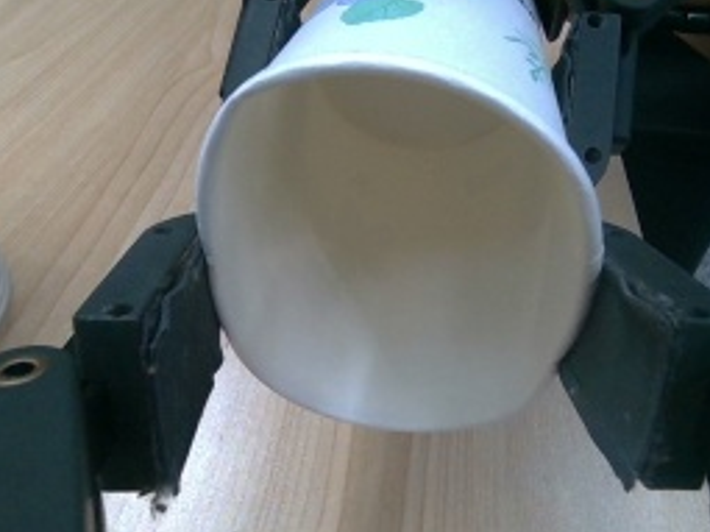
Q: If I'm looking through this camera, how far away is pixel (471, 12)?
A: Estimated at 90 mm.
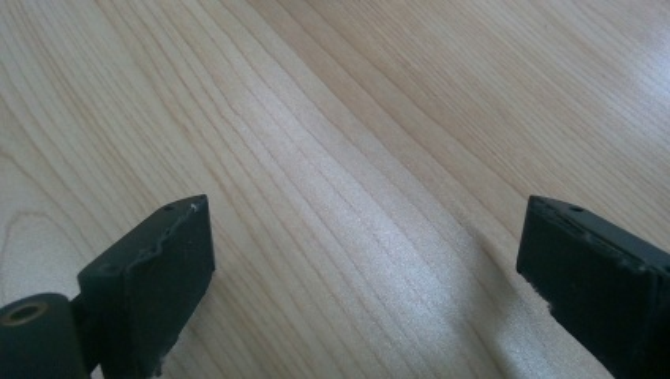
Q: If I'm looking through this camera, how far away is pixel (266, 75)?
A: Estimated at 136 mm.
